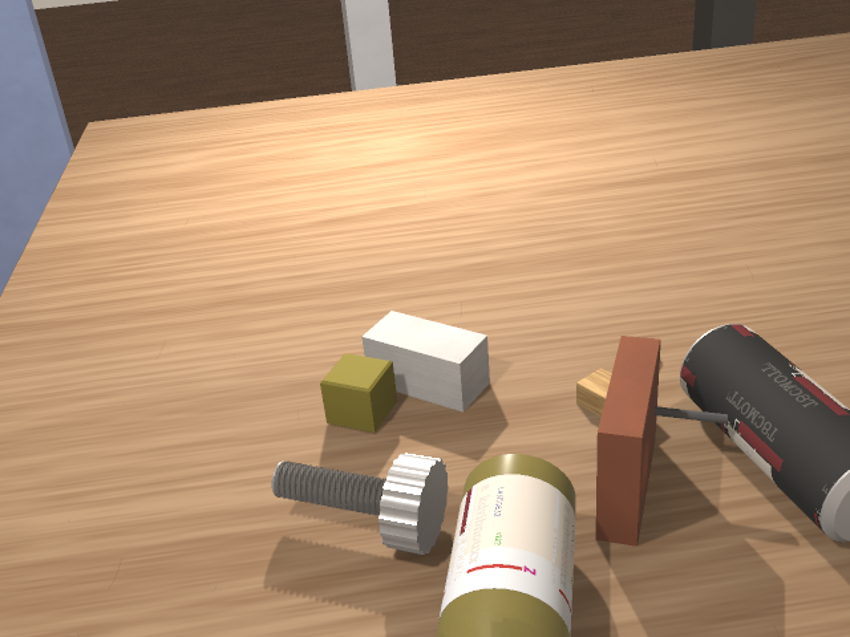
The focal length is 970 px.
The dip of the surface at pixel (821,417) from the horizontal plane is 9 degrees.
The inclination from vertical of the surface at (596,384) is 89 degrees.
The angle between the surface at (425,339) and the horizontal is 0 degrees.
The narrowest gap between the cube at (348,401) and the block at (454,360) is 1.0 centimeters.
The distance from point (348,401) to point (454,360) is 6.7 centimeters.
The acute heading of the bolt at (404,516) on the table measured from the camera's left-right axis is 19 degrees.
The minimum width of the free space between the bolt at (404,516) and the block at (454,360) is 8.3 centimeters.
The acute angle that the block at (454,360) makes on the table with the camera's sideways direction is 32 degrees.
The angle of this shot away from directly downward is 58 degrees.
